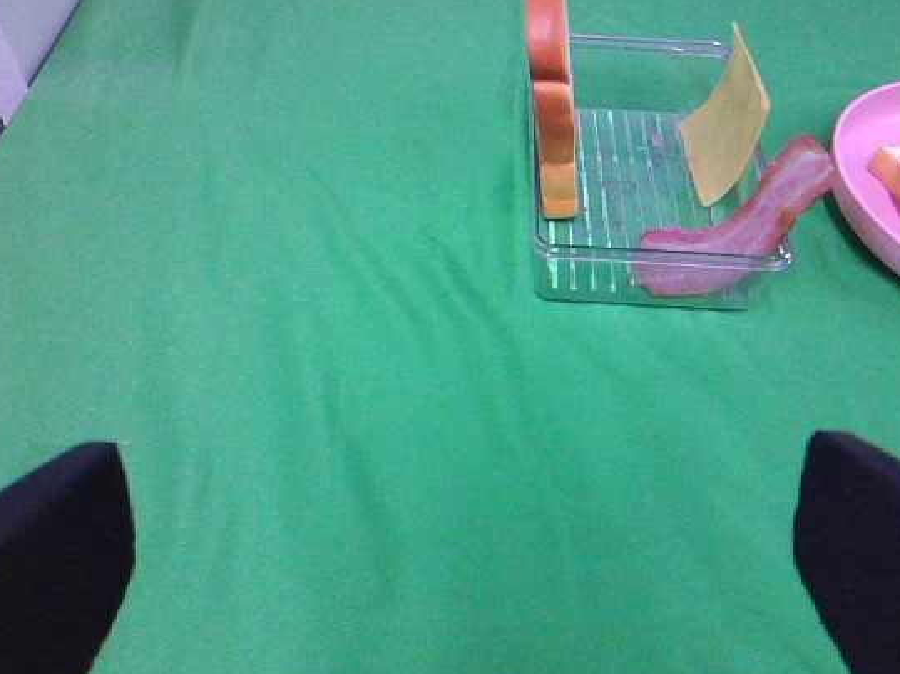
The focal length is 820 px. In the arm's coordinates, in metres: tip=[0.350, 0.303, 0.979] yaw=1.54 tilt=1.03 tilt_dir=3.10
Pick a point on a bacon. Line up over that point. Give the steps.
Bacon: pixel (803, 173)
Where the gripper would land: below the image
Gap right in the image: about 0.184 m
Gap up in the image: about 0.258 m
Image right, in the arm's axes = (cos(yaw), sin(yaw)) = (cos(1.54), sin(1.54)) = (0.031, 1.000)
Image up, in the arm's axes = (-sin(yaw), cos(yaw)) = (-1.000, 0.031)
Move = gap right * image right + gap up * image up = 0.184 * (0.031, 1.000) + 0.258 * (-1.000, 0.031) = (-0.252, 0.192) m
Target = tip + move = (0.350, 0.303) + (-0.252, 0.192) = (0.098, 0.495) m
Distance to move = sqrt((-0.252)^2 + 0.192^2) = 0.317 m
Lined up before moving (within 0.02 m)? 0.317 >= 0.02, so no
